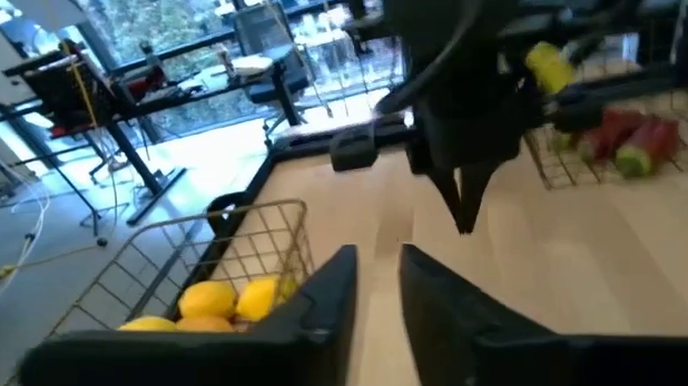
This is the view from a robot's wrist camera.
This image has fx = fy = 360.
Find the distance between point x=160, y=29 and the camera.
Estimated at 10.7 feet.
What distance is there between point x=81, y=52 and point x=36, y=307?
4.9 feet
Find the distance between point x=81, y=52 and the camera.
It's 6.4 feet away.
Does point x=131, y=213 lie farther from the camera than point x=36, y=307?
Yes.
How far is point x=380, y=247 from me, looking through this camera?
Roughly 1.5 feet from the viewpoint.
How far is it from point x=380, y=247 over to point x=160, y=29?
The distance is about 11.9 feet.
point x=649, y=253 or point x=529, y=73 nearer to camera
Point x=529, y=73 is closer to the camera.
